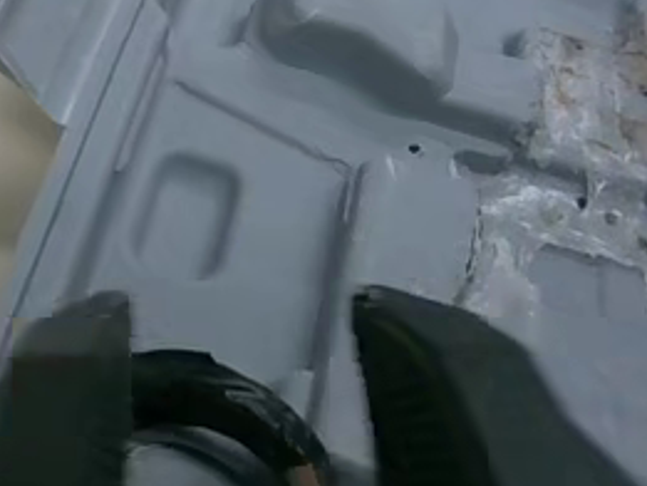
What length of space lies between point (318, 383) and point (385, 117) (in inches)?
2.19

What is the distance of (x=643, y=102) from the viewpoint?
19.1 centimetres

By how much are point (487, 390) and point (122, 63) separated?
91 mm

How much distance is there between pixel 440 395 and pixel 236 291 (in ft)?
0.22

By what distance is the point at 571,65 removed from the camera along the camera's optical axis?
0.629 feet

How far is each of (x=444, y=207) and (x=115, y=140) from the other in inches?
1.97

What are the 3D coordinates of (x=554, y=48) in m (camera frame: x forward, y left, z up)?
(0.193, -0.043, 0.037)

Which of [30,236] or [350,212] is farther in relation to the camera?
[350,212]

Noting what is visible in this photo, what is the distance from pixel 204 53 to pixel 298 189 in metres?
0.03

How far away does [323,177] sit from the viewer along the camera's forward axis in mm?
158

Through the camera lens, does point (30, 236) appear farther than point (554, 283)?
No

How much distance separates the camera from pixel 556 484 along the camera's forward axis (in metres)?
0.07

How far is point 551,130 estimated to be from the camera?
18.0cm

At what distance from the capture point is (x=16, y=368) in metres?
0.08

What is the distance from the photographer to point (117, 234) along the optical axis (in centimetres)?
14.1

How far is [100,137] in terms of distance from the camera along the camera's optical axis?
140 millimetres

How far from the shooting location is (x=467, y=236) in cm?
14.8

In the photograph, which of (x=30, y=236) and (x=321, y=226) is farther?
(x=321, y=226)

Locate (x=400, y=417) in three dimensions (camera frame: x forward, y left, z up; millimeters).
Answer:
(87, -6, -15)

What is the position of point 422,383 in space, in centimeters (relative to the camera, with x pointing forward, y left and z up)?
(8.2, -0.8, -1.1)
